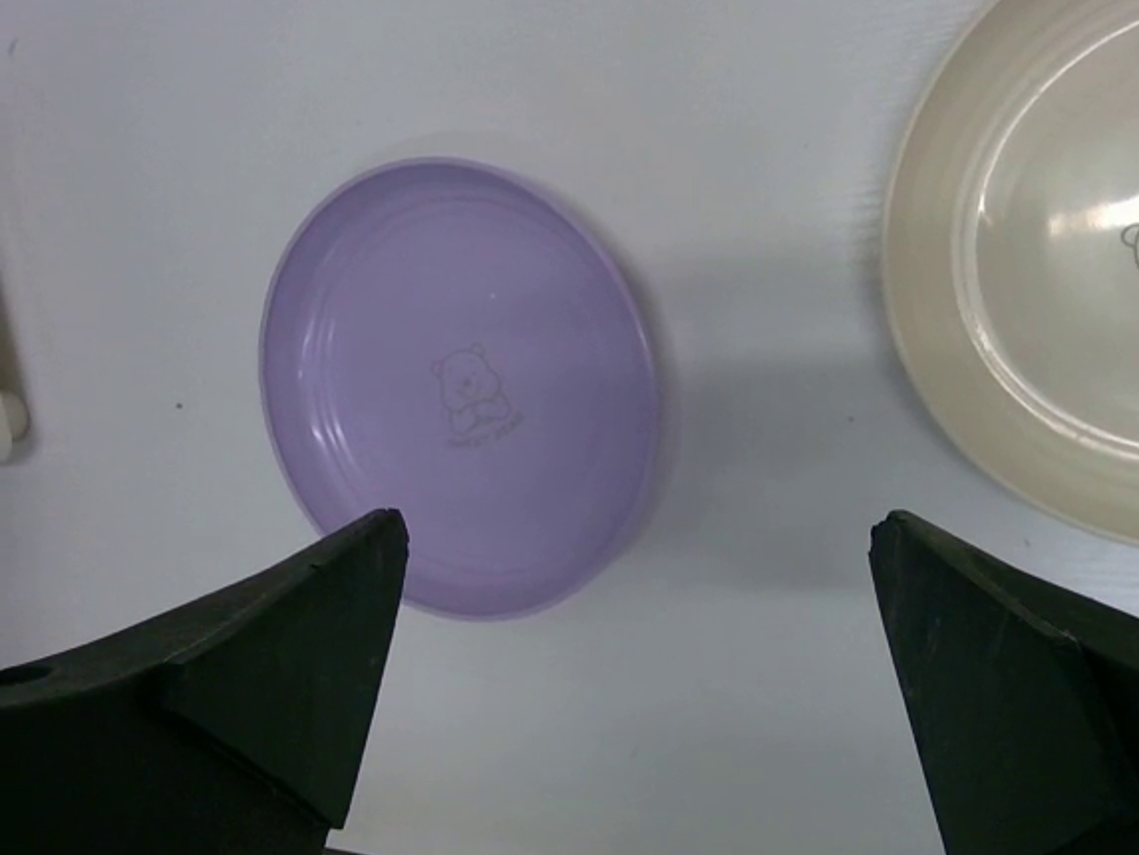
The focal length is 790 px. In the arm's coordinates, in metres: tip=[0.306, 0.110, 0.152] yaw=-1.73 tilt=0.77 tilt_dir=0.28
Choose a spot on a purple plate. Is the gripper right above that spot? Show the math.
Purple plate: at (458, 360)
Going straight down, the gripper lands at: (803, 397)
Gap right in the picture ≈ -0.153 m
Gap up in the picture ≈ 0.010 m
Picture right, in the arm's axes = (cos(yaw), sin(yaw)) = (cos(-1.73), sin(-1.73)) = (-0.159, -0.987)
Picture up, in the arm's axes = (-sin(yaw), cos(yaw)) = (0.987, -0.159)
Move = gap right × picture right + gap up × picture up = -0.153 × (-0.159, -0.987) + 0.010 × (0.987, -0.159) = (0.034, 0.149) m
Target = tip + move = (0.306, 0.110) + (0.034, 0.149) = (0.340, 0.259) m
Distance to move = √(0.034² + 0.149²) = 0.153 m
Lined up (within 0.02 m)? 0.153 ≥ 0.02, so no
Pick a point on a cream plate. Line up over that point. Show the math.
Cream plate: at (1080, 231)
Going straight down, the gripper lands at: (803, 397)
Gap right in the picture ≈ 0.090 m
Gap up in the picture ≈ 0.061 m
Picture right, in the arm's axes = (cos(yaw), sin(yaw)) = (cos(-1.73), sin(-1.73)) = (-0.159, -0.987)
Picture up, in the arm's axes = (-sin(yaw), cos(yaw)) = (0.987, -0.159)
Move = gap right × picture right + gap up × picture up = 0.090 × (-0.159, -0.987) + 0.061 × (0.987, -0.159) = (0.046, -0.099) m
Target = tip + move = (0.306, 0.110) + (0.046, -0.099) = (0.352, 0.011) m
Distance to move = √(0.046² + (-0.099)²) = 0.109 m
Lined up already (within 0.02 m)? 0.109 ≥ 0.02, so no
